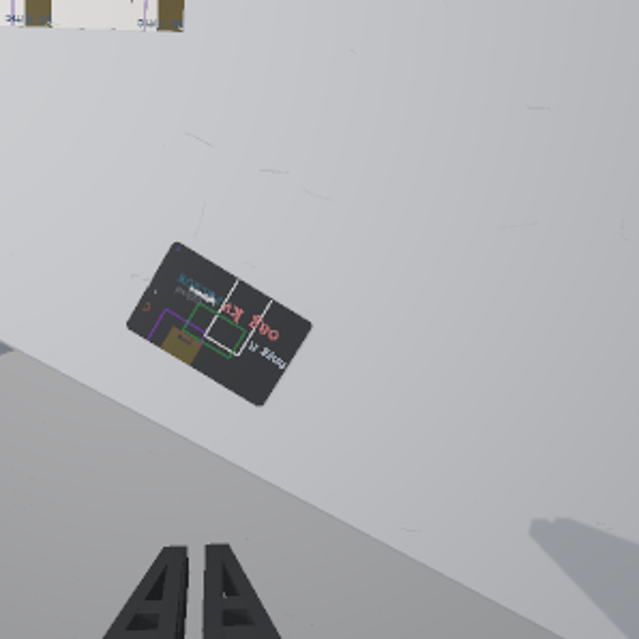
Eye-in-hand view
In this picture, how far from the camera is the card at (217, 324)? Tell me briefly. Looks like 31.2 centimeters.
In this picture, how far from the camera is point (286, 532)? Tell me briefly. Looks like 125.5 centimeters.
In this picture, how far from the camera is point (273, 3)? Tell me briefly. Looks like 30.0 centimeters.
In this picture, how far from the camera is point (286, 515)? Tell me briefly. Looks like 125.1 centimeters.
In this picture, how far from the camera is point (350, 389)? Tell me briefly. Looks like 32.3 centimeters.
